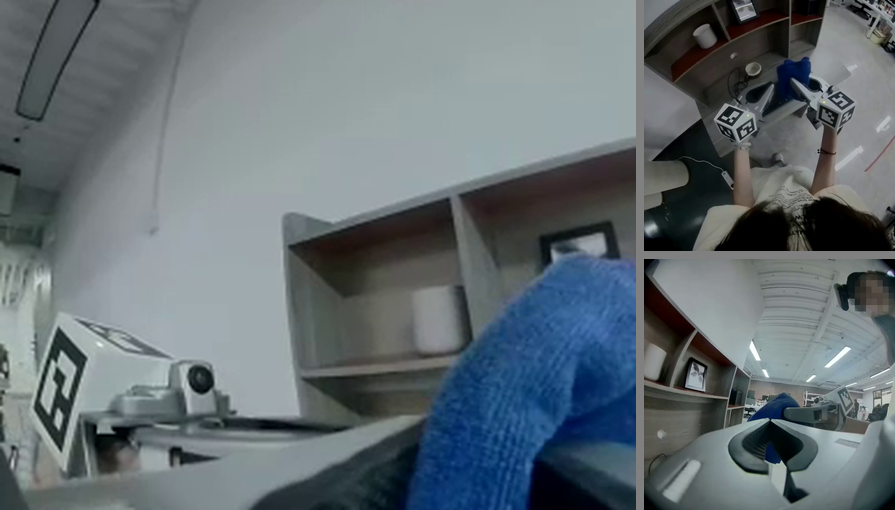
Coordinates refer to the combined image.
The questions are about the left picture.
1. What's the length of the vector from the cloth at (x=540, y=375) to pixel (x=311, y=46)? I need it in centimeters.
109.8 cm
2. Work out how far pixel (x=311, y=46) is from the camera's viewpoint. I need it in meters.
0.965 m
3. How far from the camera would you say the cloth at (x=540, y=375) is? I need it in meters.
0.066 m
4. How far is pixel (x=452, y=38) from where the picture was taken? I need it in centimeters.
63.3 cm
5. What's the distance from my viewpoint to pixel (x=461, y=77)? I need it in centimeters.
60.4 cm
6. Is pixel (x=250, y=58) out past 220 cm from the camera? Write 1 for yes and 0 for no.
0
